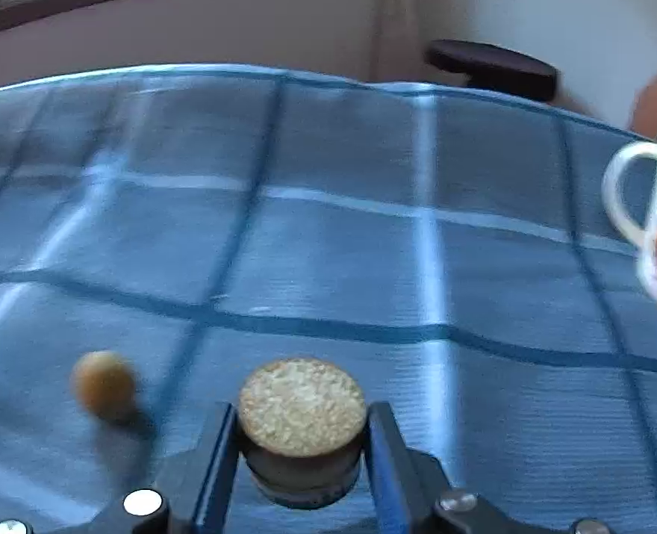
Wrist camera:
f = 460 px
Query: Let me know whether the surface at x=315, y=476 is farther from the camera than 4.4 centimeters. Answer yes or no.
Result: yes
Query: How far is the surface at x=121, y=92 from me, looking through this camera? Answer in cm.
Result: 32.3
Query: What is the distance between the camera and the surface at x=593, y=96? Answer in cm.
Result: 191.7
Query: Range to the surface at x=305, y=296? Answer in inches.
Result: 8.4
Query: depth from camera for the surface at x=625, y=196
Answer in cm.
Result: 26.4
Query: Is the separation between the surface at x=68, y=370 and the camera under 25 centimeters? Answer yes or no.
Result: yes
